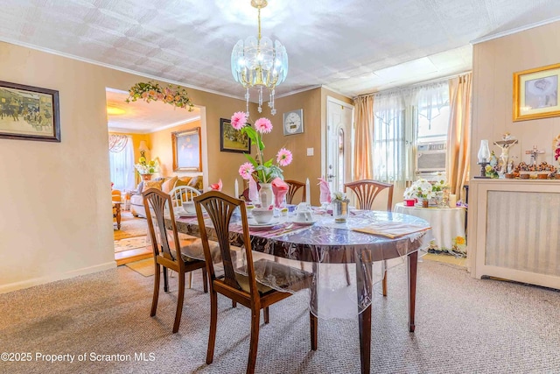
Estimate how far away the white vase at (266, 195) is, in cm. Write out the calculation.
Edges: (264, 183), (267, 208)
Physical size ~ 17.4 cm
Size in pixels = sqrt((267 - 264)**2 + (208 - 183)**2) = 25 px
Focal length ~ 280 px
Distance = focal length * physical size / size in pixels = 280 * 17.4 / 25 = 194.9 cm
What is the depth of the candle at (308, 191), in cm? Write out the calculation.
Edges: (308, 177), (308, 205)
Physical size ~ 20.3 cm
Size in pixels = 205 - 177 = 28 px
Distance = focal length * physical size / size in pixels = 280 * 20.3 / 28 = 203.0 cm
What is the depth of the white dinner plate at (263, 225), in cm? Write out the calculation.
Edges: (248, 225), (279, 224)
Physical size ~ 17.5 cm
Size in pixels = sqrt((279 - 248)**2 + (225 - 224)**2) = 31 px
Distance = focal length * physical size / size in pixels = 280 * 17.5 / 31 = 158.1 cm
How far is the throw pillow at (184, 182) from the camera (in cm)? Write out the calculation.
Edges: (176, 181), (191, 180)
Physical size ~ 29.8 cm
Size in pixels = sqrt((191 - 176)**2 + (181 - 180)**2) = 15 px
Distance = focal length * physical size / size in pixels = 280 * 29.8 / 15 = 556.3 cm
